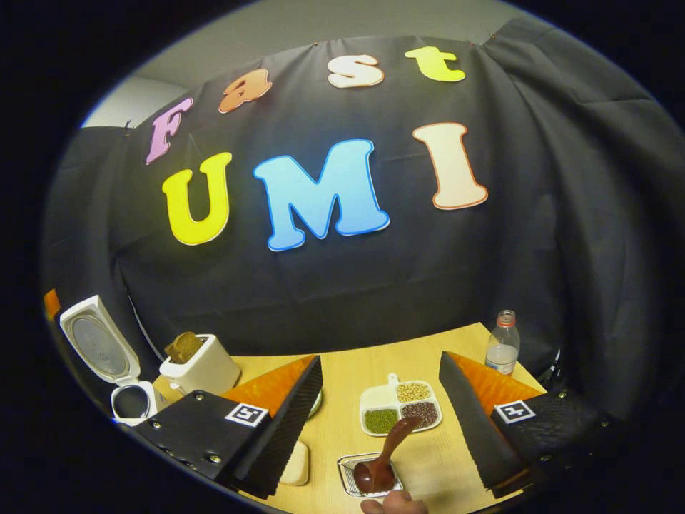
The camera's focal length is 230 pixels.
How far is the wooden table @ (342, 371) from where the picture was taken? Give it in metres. 0.511
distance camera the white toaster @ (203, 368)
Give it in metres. 0.419
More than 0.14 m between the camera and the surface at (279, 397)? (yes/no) No.
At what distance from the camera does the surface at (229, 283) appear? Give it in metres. 0.650
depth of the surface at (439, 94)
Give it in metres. 0.500
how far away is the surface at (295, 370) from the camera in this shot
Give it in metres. 0.118
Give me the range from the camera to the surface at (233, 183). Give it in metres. 0.603
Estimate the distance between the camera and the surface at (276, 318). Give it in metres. 0.653
